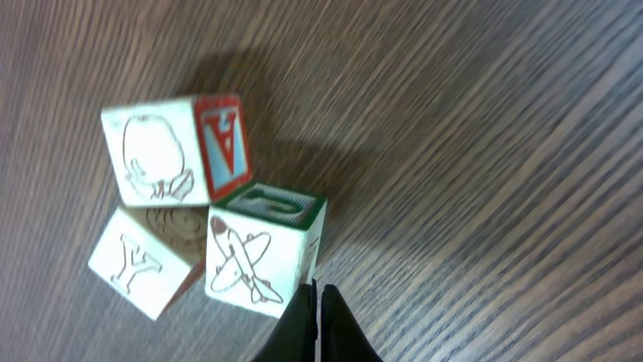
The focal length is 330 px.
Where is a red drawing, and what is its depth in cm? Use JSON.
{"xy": [159, 177], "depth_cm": 9.2}
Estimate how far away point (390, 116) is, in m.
0.103
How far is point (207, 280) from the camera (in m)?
0.099
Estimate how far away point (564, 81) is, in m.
0.090
